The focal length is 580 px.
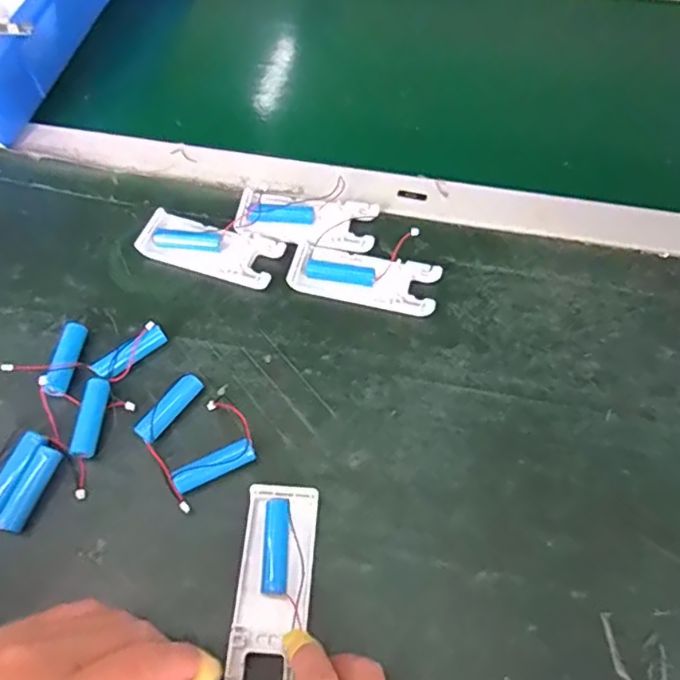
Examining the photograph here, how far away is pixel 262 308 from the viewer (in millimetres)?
413

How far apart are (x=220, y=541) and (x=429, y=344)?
185 millimetres

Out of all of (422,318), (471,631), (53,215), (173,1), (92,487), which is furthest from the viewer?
(173,1)

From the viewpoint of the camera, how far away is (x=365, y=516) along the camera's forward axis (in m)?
0.344

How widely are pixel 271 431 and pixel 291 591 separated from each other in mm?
97

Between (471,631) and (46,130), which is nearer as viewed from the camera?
(471,631)

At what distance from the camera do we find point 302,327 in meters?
0.405

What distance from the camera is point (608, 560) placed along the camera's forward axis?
1.076 feet

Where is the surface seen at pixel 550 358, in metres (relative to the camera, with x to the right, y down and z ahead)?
(0.143, 0.013, 0.392)

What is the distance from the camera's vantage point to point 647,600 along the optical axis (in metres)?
0.318

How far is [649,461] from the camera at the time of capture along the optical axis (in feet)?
1.170

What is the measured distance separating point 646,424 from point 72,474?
0.359 metres

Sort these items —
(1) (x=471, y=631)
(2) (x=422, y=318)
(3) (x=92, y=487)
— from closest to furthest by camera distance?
(1) (x=471, y=631), (3) (x=92, y=487), (2) (x=422, y=318)

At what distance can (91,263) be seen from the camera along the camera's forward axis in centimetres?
42.8

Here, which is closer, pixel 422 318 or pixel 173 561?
pixel 173 561

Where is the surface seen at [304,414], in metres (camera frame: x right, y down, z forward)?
(-0.023, 0.048, 0.373)

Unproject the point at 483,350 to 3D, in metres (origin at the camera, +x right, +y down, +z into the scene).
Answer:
(0.098, 0.007, 0.396)

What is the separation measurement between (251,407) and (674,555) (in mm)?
265

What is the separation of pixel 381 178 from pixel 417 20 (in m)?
0.350

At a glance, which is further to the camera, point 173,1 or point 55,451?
point 173,1

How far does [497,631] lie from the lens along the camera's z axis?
310 mm

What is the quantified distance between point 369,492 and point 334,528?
1.19 inches

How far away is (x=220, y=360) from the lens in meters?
0.392
